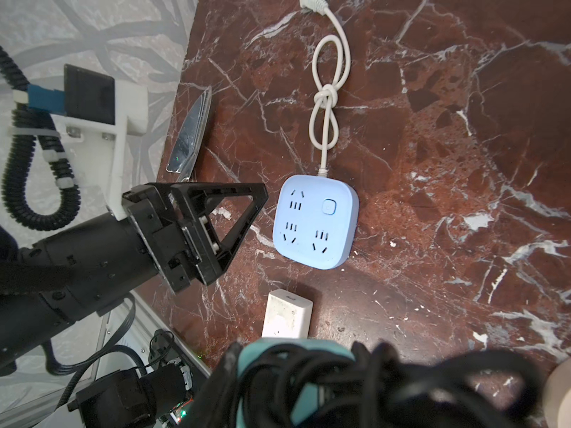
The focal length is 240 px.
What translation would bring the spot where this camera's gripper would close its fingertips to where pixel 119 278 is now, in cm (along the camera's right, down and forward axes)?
(-11.7, -1.1, 7.2)

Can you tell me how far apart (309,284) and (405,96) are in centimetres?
23.6

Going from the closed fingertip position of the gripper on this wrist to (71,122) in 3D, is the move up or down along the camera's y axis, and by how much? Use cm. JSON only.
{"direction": "up", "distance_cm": 10.2}

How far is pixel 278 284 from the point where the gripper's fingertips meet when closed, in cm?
24.8

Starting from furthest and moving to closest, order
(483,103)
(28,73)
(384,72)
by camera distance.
1. (28,73)
2. (384,72)
3. (483,103)

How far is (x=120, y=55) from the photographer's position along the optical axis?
19.06 inches

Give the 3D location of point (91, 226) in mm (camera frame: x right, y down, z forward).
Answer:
(-131, 8, 167)

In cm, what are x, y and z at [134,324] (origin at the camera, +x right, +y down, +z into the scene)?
(-32.4, 22.3, 52.9)

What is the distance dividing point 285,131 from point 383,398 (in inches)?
12.82

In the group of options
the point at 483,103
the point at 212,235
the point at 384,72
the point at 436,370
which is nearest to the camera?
the point at 436,370

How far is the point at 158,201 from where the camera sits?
166mm

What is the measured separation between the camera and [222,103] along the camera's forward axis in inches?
16.75

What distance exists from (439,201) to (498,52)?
139 mm

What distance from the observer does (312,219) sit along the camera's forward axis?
0.922 ft

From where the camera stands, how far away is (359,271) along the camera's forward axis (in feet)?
0.913

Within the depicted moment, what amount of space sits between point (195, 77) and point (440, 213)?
18.60 inches

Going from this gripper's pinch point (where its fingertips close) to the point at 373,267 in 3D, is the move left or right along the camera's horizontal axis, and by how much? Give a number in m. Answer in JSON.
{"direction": "right", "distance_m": 0.096}

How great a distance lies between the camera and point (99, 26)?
450 mm

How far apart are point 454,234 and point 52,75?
639 millimetres

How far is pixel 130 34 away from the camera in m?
0.486

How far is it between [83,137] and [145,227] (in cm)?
6.2

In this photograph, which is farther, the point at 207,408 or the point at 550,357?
the point at 550,357

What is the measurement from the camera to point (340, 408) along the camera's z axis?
0.247ft

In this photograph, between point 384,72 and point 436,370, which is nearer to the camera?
point 436,370

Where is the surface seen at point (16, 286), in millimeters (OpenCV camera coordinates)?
(-136, 34, 127)

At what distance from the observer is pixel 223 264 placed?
7.16 inches

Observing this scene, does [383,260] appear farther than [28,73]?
No
